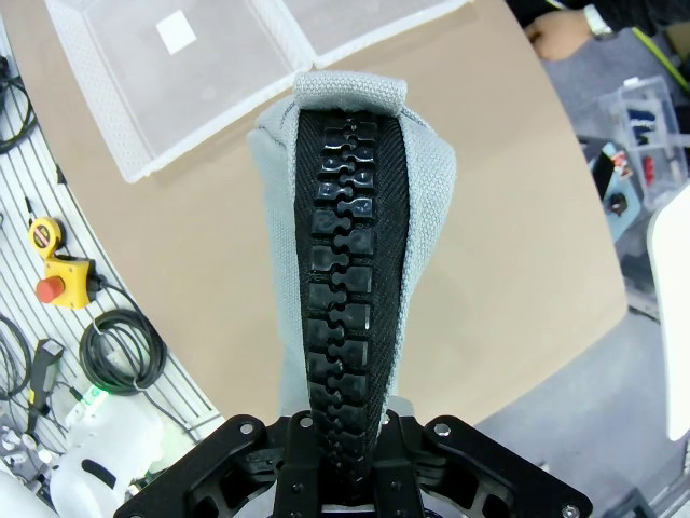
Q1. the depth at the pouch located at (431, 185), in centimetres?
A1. 9.8

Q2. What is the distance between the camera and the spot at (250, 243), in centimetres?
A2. 43.9

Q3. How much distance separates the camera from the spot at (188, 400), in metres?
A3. 0.611

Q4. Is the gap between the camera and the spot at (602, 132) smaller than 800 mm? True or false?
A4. False.

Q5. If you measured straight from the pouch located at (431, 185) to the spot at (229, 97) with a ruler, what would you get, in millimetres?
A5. 374

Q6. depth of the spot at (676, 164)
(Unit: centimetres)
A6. 130.2

